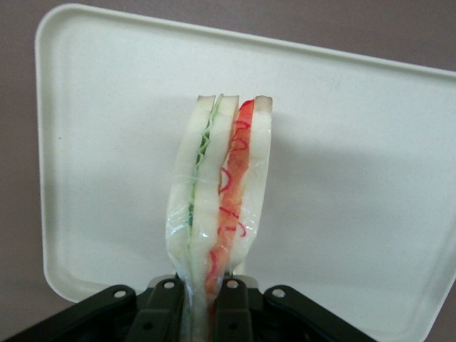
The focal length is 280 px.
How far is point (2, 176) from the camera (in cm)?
25.2
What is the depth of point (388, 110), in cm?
22.0
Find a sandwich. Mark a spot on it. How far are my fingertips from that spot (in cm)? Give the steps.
Where the fingertips would meet: pixel (209, 263), depth ≈ 16.3 cm
Sandwich: pixel (217, 206), depth ≈ 13.3 cm
Ahead = object depth - fingertip depth = 13.3 - 16.3 = -3.0 cm
Right of the fingertips ≈ 0.6 cm
Down from the fingertips ≈ -3.7 cm
Straight-line distance = √(ahead² + right² + down²) = √((-3.0)² + 0.6² + (-3.7)²) = 4.8 cm
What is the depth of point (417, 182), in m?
0.236
